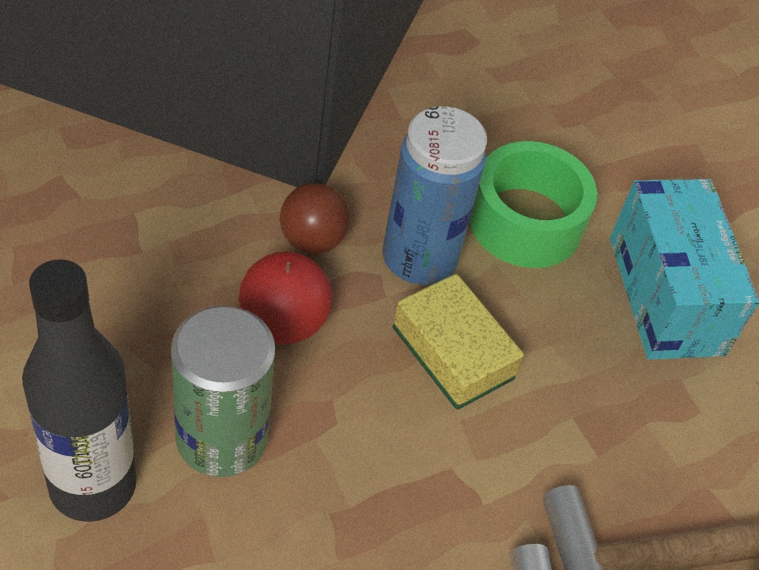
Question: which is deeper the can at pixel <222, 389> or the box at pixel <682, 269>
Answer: It would be the box.

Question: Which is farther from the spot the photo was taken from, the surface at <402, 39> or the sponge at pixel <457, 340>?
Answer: The surface at <402, 39>, by depth.

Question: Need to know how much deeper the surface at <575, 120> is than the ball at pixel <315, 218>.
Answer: The surface at <575, 120> sits 0.173 m further back.

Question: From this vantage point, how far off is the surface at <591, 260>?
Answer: About 0.984 m.

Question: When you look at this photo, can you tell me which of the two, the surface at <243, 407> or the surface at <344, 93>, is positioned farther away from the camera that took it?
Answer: The surface at <344, 93> is farther.

